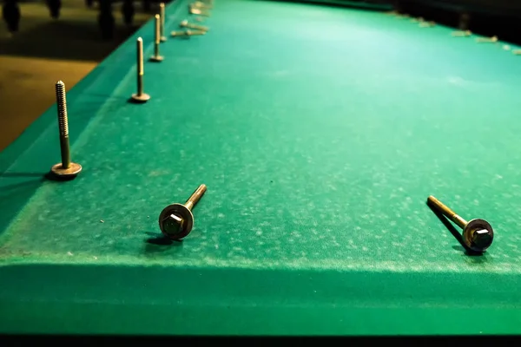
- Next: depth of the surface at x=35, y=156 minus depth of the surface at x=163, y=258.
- Relative to the camera, the surface at x=35, y=156 is deeper than the surface at x=163, y=258 by 14.9 cm.
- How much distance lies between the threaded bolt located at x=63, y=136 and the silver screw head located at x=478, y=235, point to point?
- The Euclidean distance from the threaded bolt located at x=63, y=136 to the silver screw head located at x=478, y=235 measures 36.5 cm.
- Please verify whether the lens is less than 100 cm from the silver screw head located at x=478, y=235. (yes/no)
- yes
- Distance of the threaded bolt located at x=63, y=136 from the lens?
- The camera is separated from the threaded bolt located at x=63, y=136 by 69.9 cm.
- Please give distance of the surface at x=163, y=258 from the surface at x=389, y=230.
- The surface at x=163, y=258 and the surface at x=389, y=230 are 19.5 cm apart.
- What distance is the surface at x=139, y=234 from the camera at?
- Along the camera's viewing axis, the surface at x=139, y=234 is 62.1 cm out.
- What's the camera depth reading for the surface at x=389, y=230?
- From where the picture was taken, the surface at x=389, y=230 is about 66.1 cm away.
